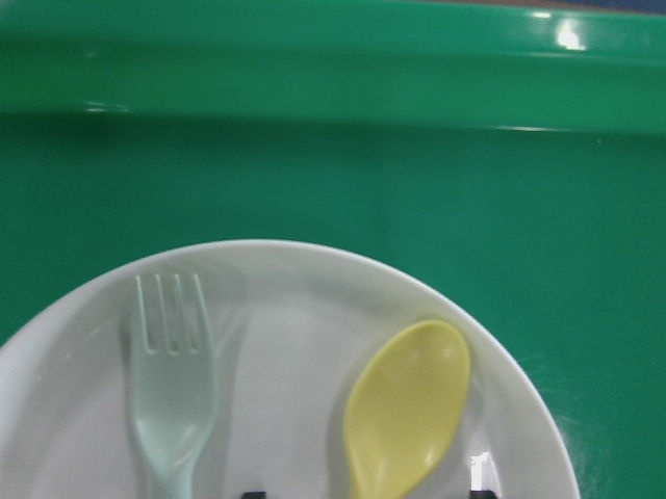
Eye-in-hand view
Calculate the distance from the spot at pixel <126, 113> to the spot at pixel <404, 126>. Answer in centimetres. 8.7 cm
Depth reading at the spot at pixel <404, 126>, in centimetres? 15.6 cm
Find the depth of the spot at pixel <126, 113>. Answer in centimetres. 14.9 cm
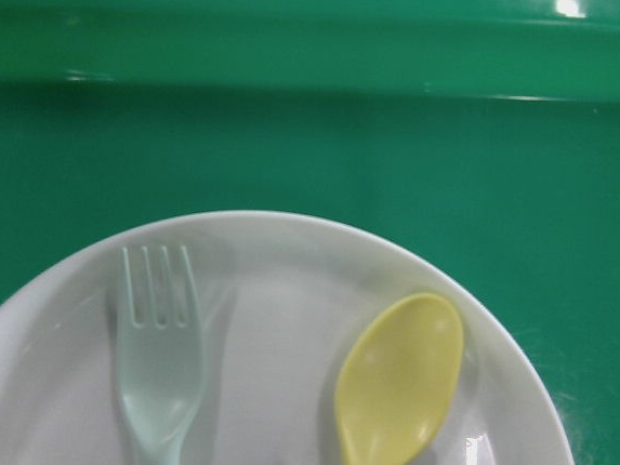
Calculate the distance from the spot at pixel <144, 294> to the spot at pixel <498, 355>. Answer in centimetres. 10.2 cm
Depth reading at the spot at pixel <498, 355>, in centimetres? 14.0 cm
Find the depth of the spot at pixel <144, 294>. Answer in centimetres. 14.5 cm
